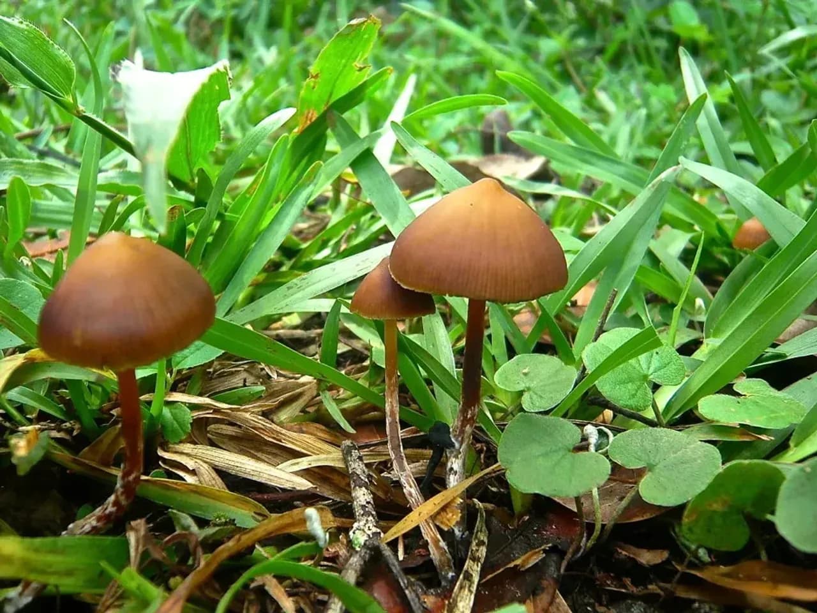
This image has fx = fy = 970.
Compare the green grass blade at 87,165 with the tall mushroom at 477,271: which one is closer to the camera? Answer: tall mushroom
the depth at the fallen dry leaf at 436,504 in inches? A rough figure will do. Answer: 7
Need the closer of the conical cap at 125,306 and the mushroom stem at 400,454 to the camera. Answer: conical cap
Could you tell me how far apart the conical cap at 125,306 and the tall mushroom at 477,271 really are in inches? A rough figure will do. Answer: 2
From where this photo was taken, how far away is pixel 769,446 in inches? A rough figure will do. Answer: 7
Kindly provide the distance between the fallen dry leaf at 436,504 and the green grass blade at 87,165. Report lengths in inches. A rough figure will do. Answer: 4
